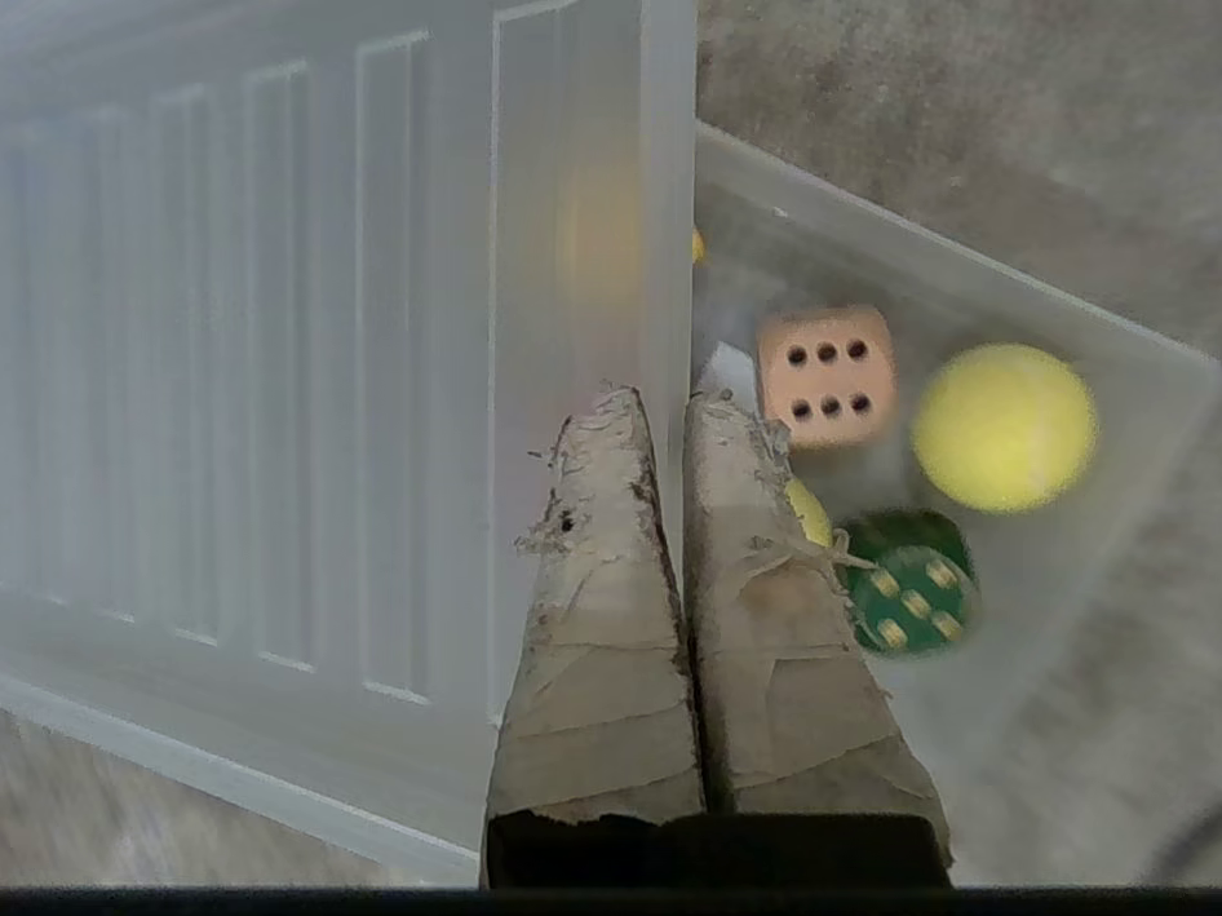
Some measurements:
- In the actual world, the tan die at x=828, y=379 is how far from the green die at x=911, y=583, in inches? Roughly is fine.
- Looks like 4 in.
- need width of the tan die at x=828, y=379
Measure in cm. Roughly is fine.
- I'd estimate 5 cm.
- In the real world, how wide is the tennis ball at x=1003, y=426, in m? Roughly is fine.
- The tennis ball at x=1003, y=426: about 0.07 m.
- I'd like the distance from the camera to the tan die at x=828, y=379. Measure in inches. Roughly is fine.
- About 13 in.
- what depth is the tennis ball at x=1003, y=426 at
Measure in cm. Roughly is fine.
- I'd say 32 cm.
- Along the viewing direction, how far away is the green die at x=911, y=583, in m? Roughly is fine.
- Approximately 0.34 m.
